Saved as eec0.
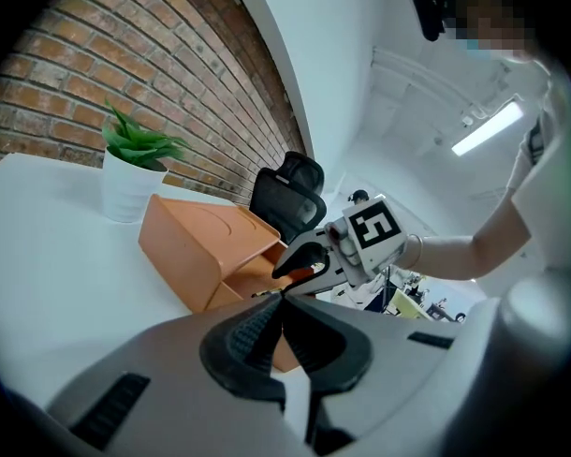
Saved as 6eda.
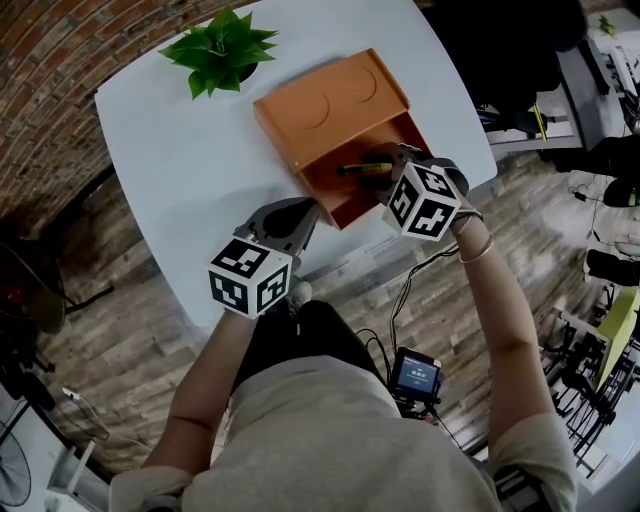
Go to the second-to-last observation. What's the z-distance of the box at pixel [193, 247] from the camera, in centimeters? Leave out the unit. 12.7
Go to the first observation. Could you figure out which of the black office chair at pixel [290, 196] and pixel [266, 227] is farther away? black office chair at pixel [290, 196]
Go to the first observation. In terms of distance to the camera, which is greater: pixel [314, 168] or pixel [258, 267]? pixel [314, 168]
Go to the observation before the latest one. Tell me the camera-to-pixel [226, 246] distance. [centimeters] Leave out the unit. 17.2
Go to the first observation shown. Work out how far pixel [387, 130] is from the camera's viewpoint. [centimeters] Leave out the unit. 206.6
